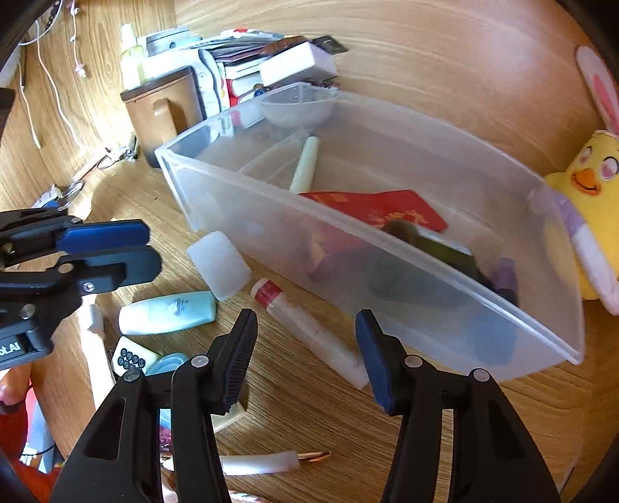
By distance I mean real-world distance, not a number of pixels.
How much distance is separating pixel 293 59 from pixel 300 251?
0.777 ft

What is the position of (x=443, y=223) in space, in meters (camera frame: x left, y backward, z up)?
(-0.117, -0.177, 0.028)

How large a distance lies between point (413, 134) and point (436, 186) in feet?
0.179

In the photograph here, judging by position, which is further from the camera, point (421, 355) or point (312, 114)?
point (312, 114)

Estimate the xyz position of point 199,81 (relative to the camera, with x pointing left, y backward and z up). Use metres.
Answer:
(0.130, -0.213, 0.214)

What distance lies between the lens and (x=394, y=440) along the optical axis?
0.307 ft

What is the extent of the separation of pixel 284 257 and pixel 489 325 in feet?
0.352

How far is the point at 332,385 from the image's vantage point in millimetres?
116

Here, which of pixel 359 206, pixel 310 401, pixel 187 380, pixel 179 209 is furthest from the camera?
pixel 179 209

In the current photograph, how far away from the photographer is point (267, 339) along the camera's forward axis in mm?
133

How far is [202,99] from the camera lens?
0.775 ft

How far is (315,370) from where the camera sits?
0.398ft

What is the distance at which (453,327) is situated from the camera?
87mm

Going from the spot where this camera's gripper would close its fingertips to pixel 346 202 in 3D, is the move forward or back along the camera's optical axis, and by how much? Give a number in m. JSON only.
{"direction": "forward", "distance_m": 0.034}

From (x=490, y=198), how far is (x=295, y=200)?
192 millimetres

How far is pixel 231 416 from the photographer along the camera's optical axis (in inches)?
3.81

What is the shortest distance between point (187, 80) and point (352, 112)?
18.4 centimetres

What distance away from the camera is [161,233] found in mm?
184

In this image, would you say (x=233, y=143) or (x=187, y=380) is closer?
(x=187, y=380)

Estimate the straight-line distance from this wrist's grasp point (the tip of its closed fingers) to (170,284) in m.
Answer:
0.104

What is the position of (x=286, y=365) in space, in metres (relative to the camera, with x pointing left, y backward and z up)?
(0.010, -0.123, -0.061)

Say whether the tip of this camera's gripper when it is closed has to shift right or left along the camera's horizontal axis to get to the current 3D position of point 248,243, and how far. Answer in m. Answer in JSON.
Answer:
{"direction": "left", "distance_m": 0.037}

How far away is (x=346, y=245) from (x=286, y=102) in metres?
0.182

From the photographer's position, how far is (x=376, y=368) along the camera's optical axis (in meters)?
0.080

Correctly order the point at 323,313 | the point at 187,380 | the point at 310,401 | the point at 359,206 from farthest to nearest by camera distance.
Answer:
the point at 359,206 > the point at 323,313 > the point at 310,401 > the point at 187,380

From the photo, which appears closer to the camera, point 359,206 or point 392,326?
point 392,326

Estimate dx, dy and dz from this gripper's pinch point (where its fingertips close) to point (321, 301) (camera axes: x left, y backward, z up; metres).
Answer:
(-0.009, -0.018, 0.008)
